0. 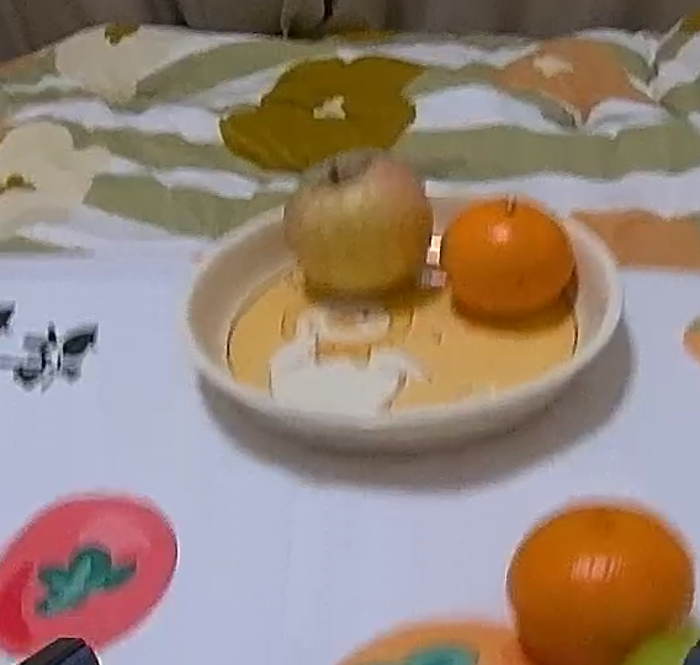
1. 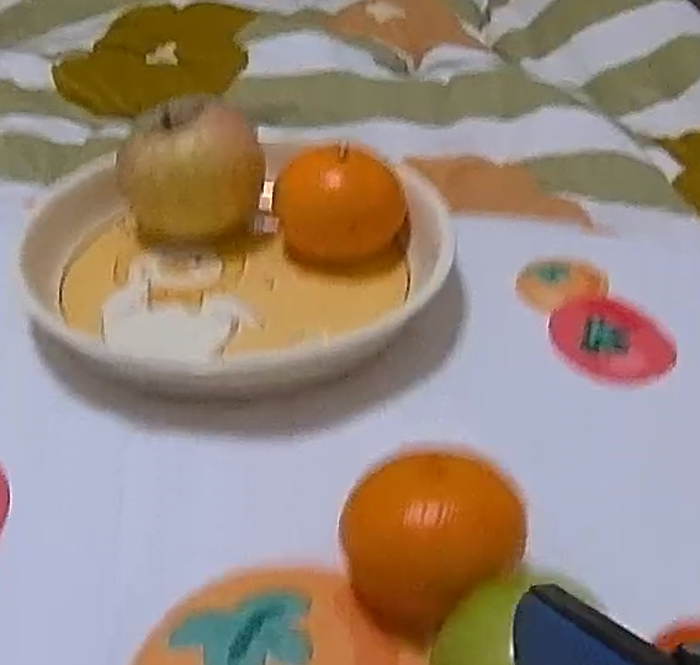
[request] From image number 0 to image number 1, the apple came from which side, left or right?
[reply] right
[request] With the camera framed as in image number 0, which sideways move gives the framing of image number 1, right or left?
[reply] right
